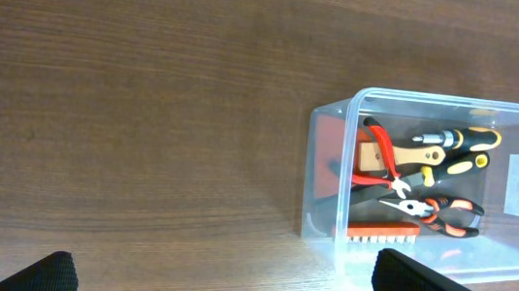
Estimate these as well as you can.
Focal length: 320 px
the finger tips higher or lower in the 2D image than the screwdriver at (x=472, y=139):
lower
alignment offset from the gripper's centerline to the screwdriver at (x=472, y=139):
right: 31.7 cm, down: 8.5 cm
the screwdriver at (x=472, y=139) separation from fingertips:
44.5 cm
